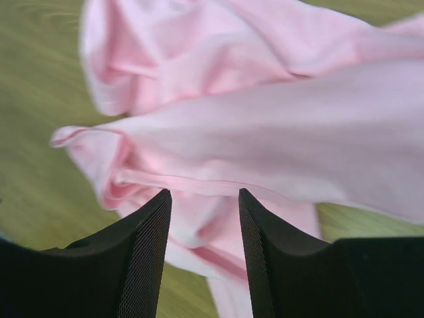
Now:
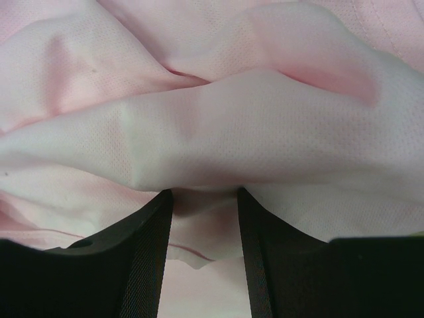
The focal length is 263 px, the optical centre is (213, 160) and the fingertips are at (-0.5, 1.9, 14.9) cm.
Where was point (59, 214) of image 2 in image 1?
[183, 162]
